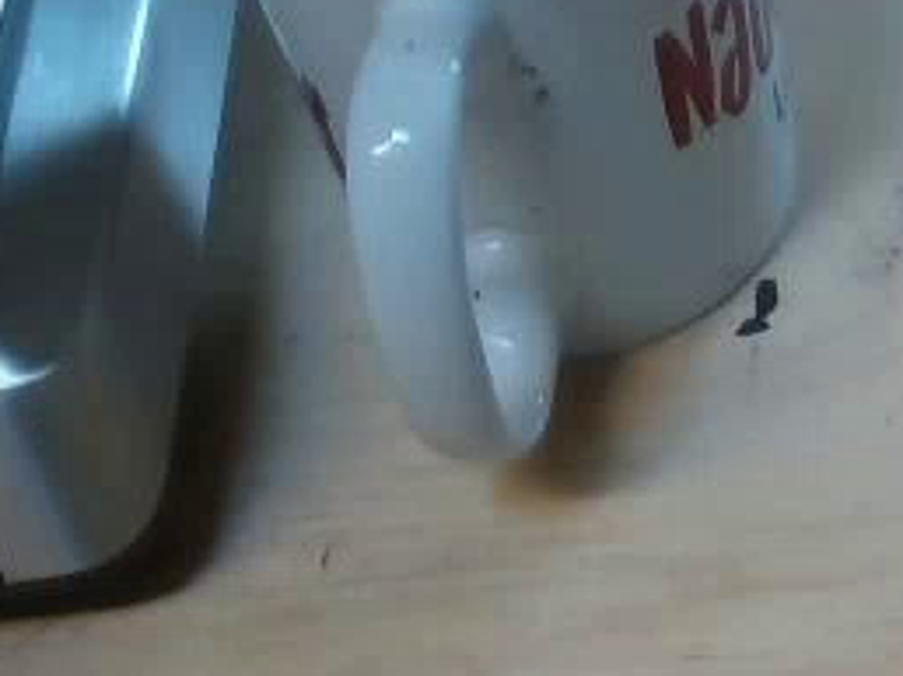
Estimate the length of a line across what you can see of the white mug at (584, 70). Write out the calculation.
Actual span ≈ 7.4 cm
Endpoints: (318, 116), (773, 38)
Span in pixels = √((773 - 318)² + (116 - 38)²) = 462 px
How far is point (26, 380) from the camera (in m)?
0.324
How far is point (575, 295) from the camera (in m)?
0.358
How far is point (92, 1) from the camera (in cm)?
36.7
